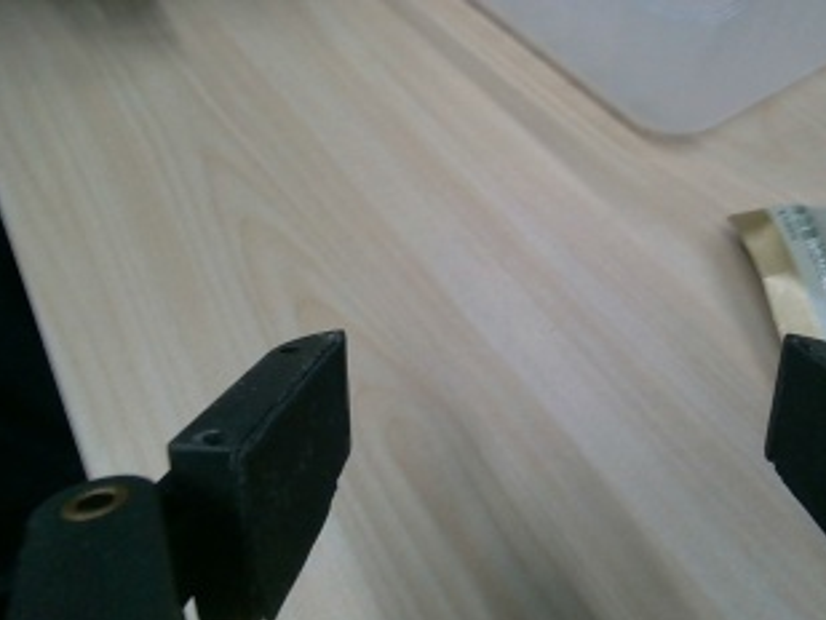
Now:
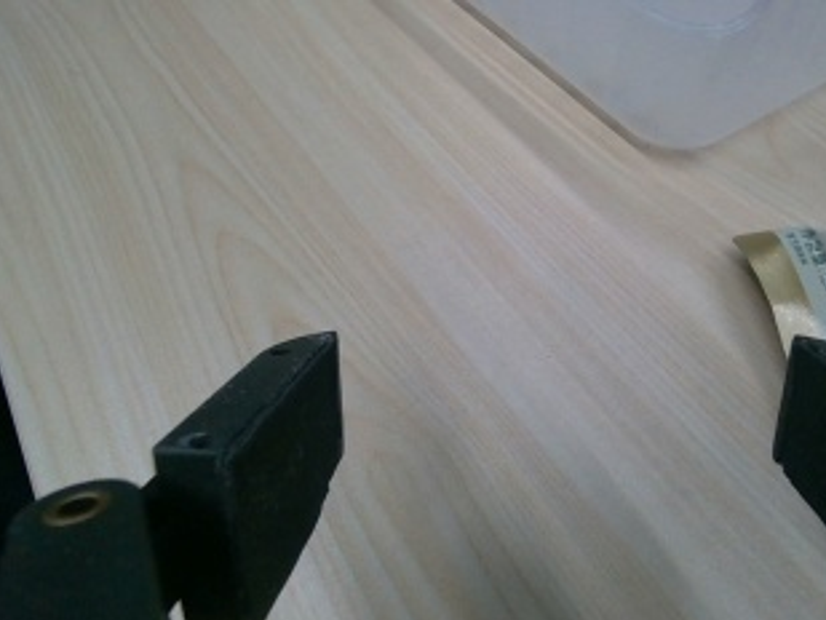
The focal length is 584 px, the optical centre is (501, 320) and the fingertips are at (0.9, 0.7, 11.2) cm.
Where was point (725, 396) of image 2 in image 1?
[720, 364]
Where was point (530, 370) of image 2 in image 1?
[536, 342]
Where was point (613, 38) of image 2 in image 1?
[611, 30]
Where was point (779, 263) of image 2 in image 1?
[770, 238]
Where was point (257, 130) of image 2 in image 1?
[275, 124]
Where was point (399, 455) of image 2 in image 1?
[415, 421]
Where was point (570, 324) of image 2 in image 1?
[574, 300]
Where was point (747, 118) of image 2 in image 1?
[742, 104]
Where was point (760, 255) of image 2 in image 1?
[753, 231]
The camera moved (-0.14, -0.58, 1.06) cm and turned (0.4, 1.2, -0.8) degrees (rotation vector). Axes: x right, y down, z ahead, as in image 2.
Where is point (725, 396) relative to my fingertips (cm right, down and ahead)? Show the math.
Same point in image 1: (720, 364)
Lens distortion: small
Corrected for the turn = (720, 364) rotated by (-0.4, -1.2, 0.8) degrees = (706, 371)
Disparity in y = 371 - 396 = -25 px
Pixels from centre = 371 - 320 = 51 px
Depth = (focal length × move down - pixels from centre × move ahead) / disparity = (584 × (-0.58) - 51 × 1.06) / (-25) = (-338.72 - 54.06) / (-25) = -392.78 / (-25) = 15.7 cm
Right of the camera = (x - centre x) × depth / focal length = (725 - 501) × 15.7 / 584 = 6.0 cm
Down from the camera = (y - centre y) × depth / focal length = (396 - 320) × 15.7 / 584 = 2.0 cm
From the fingertips = (right, down, depth) - fingertips = (6.0, 2.0, 15.7) - (0.9, 0.7, 11.2) = (5.1, 1.3, 4.5) cm
Is that point where the fingertips would close? no
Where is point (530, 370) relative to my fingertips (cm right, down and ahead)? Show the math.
Same point in image 1: (536, 342)
Lens distortion: small
Corrected for the turn = (536, 342) rotated by (-0.4, -1.2, 0.8) degrees = (523, 346)
Disparity in y = 346 - 370 = -24 px
Pixels from centre = 346 - 320 = 26 px
Depth = (focal length × move down - pixels from centre × move ahead) / disparity = (584 × (-0.58) - 26 × 1.06) / (-24) = (-338.72 - 27.56) / (-24) = -366.28 / (-24) = 15.3 cm
Right of the camera = (x - centre x) × depth / focal length = (530 - 501) × 15.3 / 584 = 0.8 cm
Down from the camera = (y - centre y) × depth / focal length = (370 - 320) × 15.3 / 584 = 1.3 cm
From the fingertips = (right, down, depth) - fingertips = (0.8, 1.3, 15.3) - (0.9, 0.7, 11.2) = (-0.1, 0.6, 4.1) cm
Is that point where the fingertips would close? no
